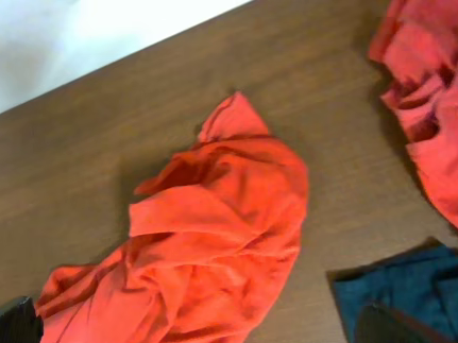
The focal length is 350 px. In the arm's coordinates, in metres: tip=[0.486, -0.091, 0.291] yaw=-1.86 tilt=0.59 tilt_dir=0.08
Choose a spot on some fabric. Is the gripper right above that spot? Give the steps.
Fabric: pixel (151, 314)
Spot straight below the gripper: (260, 256)
Gap right in the picture ≈ -0.114 m
Gap up in the picture ≈ -0.063 m
Picture right, in the arm's axes = (cos(yaw), sin(yaw)) = (cos(-1.86), sin(-1.86)) = (-0.285, -0.958)
Picture up, in the arm's axes = (-sin(yaw), cos(yaw)) = (0.958, -0.285)
Move = gap right · picture right + gap up · picture up = -0.114 · (-0.285, -0.958) + (-0.063) · (0.958, -0.285) = (-0.028, 0.127) m
Goal = tip + move = (0.486, -0.091) + (-0.028, 0.127) = (0.458, 0.036) m
Distance to move = √((-0.028)² + 0.127²) = 0.130 m
Lined up (within 0.02 m)? 0.130 ≥ 0.02, so no
